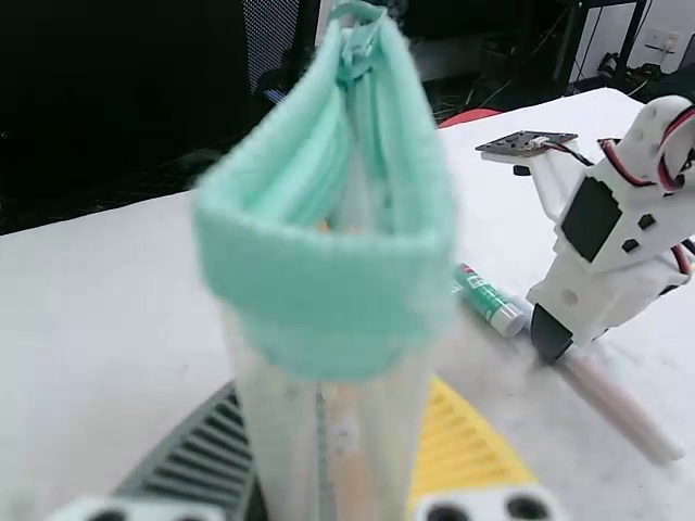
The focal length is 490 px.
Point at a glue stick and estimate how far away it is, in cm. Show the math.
Location: (501, 314)
Endpoints: (455, 273), (520, 330)
Span in pixels = √((520 - 455)² + (330 - 273)²) = 86 px
Real span ≈ 5.9 cm
Distance = focal length · real span / span in pixels = 490 · 5.9 / 86 = 33.6 cm
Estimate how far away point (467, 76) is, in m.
2.724
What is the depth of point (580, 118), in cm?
61.3
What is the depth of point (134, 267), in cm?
38.1
